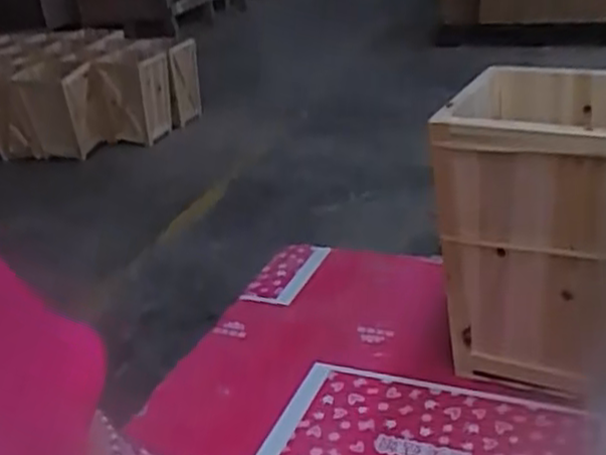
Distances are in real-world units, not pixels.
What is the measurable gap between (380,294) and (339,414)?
0.295 meters

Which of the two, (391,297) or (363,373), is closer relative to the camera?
(363,373)

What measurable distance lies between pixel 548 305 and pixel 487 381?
14.6cm

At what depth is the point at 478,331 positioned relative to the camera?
0.996 metres

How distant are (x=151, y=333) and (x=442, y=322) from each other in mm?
999

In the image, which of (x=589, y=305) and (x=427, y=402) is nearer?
(x=589, y=305)

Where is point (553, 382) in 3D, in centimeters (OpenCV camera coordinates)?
(32.6, 20.1, 96.4)

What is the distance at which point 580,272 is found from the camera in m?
0.873

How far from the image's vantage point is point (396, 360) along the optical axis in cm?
109.8

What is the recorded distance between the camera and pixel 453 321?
3.285 feet

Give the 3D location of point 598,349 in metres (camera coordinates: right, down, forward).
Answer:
(0.365, 0.151, 0.915)

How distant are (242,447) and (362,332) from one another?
27.6cm

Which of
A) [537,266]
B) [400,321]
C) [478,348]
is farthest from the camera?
[400,321]

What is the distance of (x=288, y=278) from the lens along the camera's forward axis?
1358 mm

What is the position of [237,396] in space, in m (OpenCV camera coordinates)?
(-0.092, 0.238, 1.058)

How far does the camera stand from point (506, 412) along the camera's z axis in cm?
96.9

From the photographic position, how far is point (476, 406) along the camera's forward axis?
0.978 m

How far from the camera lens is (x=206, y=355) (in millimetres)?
1183

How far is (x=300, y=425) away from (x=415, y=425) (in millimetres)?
149

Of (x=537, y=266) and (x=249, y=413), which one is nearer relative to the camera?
(x=537, y=266)

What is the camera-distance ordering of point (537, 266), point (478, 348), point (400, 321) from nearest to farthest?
point (537, 266), point (478, 348), point (400, 321)

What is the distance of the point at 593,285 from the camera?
875mm

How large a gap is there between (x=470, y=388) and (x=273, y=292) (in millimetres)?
413
